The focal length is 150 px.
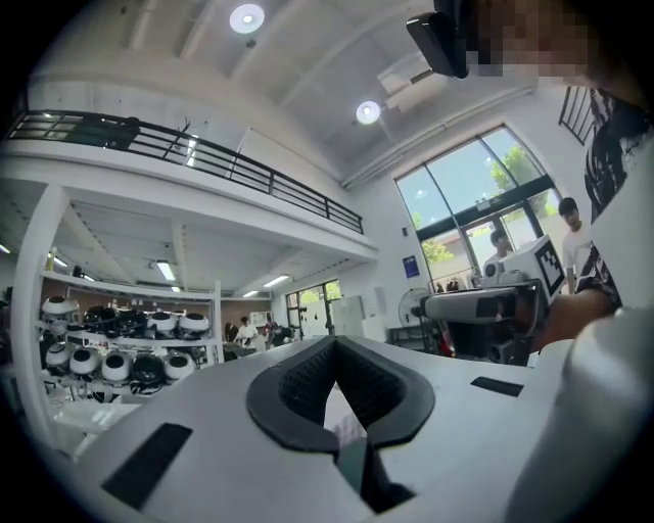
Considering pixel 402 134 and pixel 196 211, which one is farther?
pixel 402 134

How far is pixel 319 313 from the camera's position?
5481 millimetres

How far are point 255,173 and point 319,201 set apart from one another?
139.3 centimetres

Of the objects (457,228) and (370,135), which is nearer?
(457,228)

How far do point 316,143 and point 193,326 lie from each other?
4905 mm

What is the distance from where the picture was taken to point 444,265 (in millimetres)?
2929

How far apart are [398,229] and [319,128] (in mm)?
3537

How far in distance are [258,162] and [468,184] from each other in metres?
4.452

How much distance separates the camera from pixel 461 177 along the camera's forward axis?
2.792 metres

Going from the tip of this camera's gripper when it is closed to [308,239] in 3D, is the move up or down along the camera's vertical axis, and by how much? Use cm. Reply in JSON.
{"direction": "up", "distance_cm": 36.2}

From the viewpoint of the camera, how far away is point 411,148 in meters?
3.327

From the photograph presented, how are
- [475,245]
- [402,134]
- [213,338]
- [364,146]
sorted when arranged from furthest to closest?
1. [364,146]
2. [402,134]
3. [475,245]
4. [213,338]

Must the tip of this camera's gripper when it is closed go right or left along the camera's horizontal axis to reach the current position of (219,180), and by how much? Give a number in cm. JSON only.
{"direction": "left", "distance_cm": 130.3}

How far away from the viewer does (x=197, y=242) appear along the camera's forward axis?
2243 millimetres

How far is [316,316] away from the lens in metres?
5.560

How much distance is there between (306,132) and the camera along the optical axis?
351.1 centimetres

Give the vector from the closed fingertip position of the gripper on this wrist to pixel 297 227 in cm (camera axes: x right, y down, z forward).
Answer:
(-51.5, -53.7, 211.3)

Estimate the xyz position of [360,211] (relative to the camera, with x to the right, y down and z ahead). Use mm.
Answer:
(837, -1429, 4429)

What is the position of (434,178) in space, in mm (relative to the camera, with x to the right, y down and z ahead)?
(2626, -2094, 3245)

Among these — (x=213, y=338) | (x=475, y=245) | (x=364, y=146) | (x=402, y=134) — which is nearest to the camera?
(x=213, y=338)

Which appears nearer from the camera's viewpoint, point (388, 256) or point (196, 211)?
point (196, 211)

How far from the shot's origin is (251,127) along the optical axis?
8.061 feet

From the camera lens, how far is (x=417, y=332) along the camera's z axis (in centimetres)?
281.2

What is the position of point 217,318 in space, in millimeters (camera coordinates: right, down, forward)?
(-1092, 557, 1215)

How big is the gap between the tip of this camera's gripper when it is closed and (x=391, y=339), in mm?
3757

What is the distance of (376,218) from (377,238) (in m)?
0.592

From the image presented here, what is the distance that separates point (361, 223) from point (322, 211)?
148.3 cm
